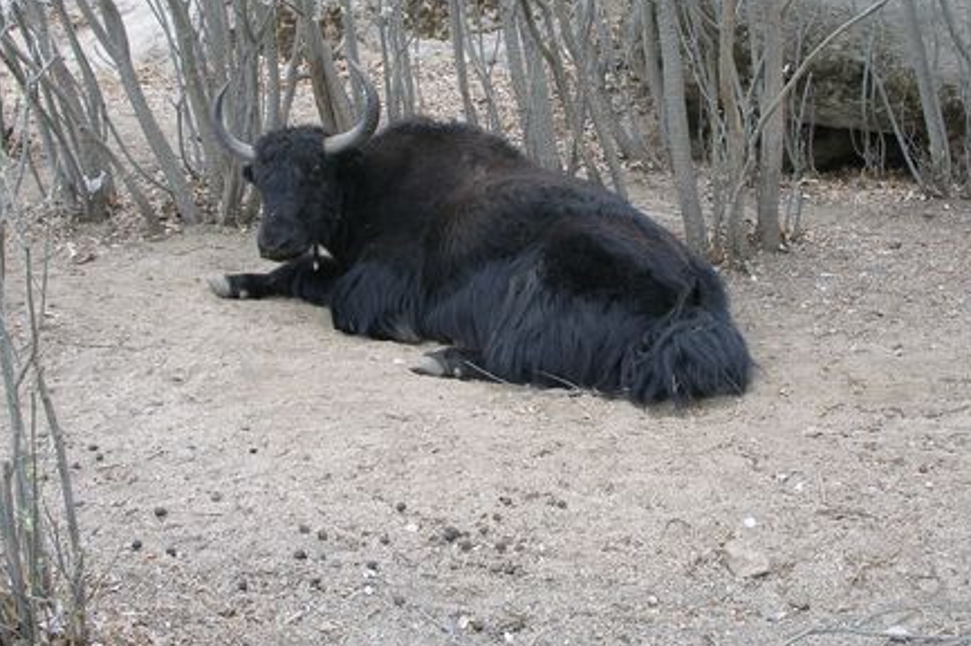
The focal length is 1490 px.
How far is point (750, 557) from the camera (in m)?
4.79
